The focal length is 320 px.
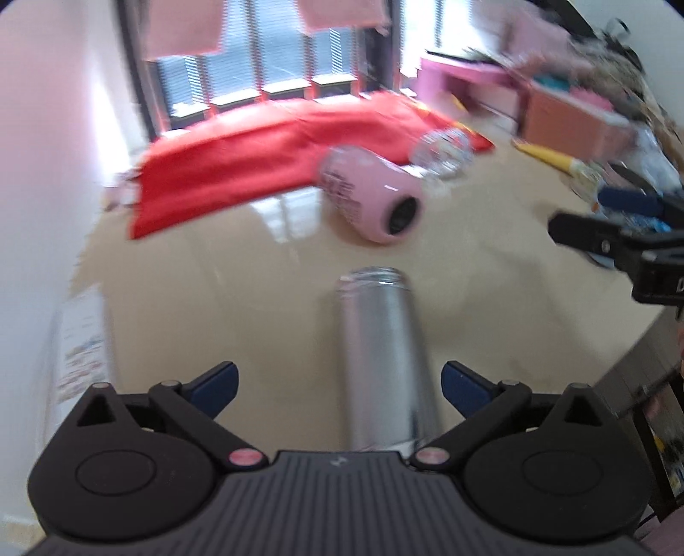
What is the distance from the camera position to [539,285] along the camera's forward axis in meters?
0.290

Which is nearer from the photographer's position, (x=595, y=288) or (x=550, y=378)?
(x=550, y=378)

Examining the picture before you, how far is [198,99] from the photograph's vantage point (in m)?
0.663

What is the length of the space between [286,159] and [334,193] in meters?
0.203

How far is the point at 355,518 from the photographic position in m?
0.043

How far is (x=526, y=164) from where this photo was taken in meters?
0.490

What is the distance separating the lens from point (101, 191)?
49.8cm

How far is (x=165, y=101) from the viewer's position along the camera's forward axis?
0.636 meters

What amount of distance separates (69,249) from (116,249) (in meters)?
0.093

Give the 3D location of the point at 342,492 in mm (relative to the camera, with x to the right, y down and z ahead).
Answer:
(0, 37, 50)

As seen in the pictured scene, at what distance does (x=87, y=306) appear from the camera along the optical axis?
302 millimetres

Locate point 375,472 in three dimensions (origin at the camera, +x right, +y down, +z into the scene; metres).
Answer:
(0.006, 0.036, 0.055)

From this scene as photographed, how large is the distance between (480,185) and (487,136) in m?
0.252

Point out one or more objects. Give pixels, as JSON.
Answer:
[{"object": "silver bottle", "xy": [383, 355]}]

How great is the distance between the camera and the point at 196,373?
247 mm

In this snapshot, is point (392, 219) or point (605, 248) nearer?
point (605, 248)

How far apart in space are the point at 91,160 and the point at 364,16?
0.657 metres

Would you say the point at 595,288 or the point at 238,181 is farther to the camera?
the point at 238,181
